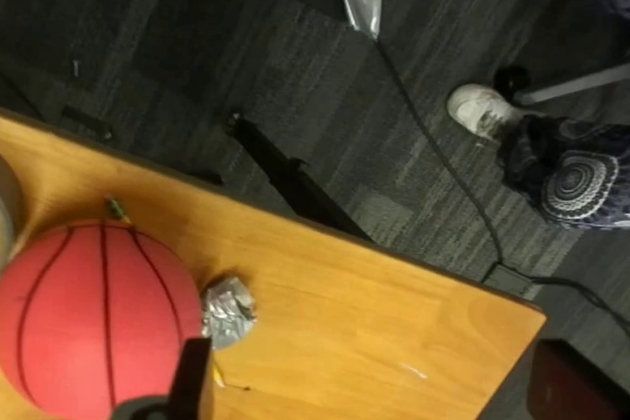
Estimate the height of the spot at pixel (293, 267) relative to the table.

0.0 cm

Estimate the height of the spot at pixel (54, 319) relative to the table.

10.3 cm

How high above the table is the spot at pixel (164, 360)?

10.6 cm

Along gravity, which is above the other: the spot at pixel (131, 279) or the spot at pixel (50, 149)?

the spot at pixel (131, 279)

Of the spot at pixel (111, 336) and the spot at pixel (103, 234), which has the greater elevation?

the spot at pixel (111, 336)

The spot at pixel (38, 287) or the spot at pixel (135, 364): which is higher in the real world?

the spot at pixel (135, 364)

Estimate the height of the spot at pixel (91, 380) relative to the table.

11.4 cm

